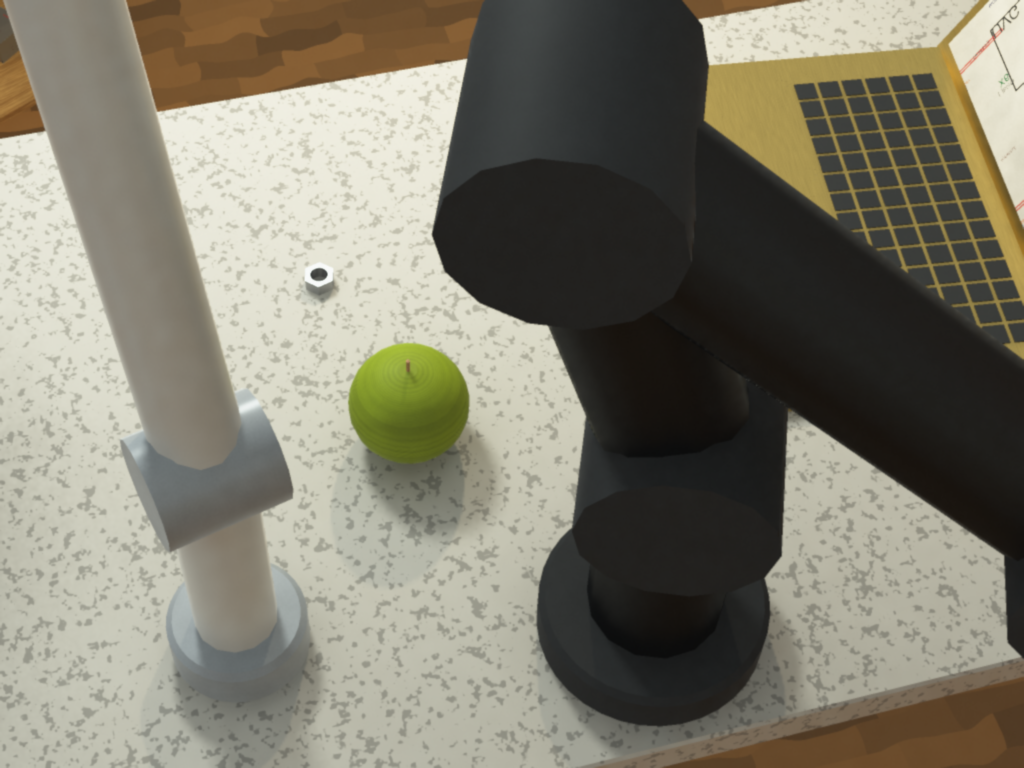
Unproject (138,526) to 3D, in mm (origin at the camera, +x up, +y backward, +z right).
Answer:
(-92, -1139, -240)

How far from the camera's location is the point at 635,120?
2.348 ft

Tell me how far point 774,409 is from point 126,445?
0.336m

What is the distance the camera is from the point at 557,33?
2.413 feet

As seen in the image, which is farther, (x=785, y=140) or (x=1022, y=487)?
(x=785, y=140)

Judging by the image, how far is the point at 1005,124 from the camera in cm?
132.0

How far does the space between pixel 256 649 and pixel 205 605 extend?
59 millimetres

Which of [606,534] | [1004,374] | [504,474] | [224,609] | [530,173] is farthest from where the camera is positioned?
[504,474]

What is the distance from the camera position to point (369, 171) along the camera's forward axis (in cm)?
132.4

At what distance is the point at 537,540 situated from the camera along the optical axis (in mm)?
1142

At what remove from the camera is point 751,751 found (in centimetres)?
189.7

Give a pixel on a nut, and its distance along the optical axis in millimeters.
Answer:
(319, 272), 1260 millimeters

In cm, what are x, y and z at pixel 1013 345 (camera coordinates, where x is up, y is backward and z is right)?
(2.7, -123.2, 34.9)

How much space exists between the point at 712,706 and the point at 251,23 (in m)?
1.696

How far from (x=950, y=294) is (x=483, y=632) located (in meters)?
0.423

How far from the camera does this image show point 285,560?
1.128 m

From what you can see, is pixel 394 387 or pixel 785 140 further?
pixel 785 140

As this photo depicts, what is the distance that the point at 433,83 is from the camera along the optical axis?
137.9 cm
